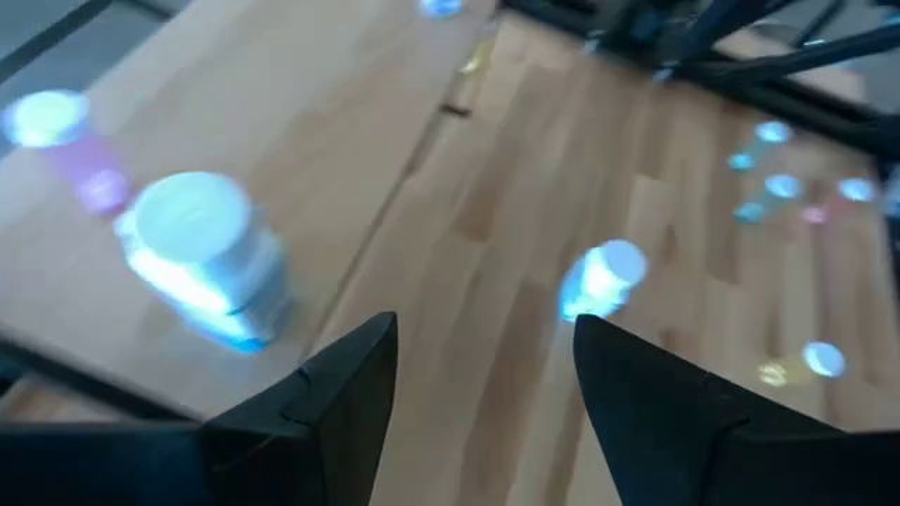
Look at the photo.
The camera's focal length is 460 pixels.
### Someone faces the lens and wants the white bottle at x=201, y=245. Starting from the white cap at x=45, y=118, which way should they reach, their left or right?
Left.

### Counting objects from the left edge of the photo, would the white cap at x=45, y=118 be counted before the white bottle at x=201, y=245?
Yes.

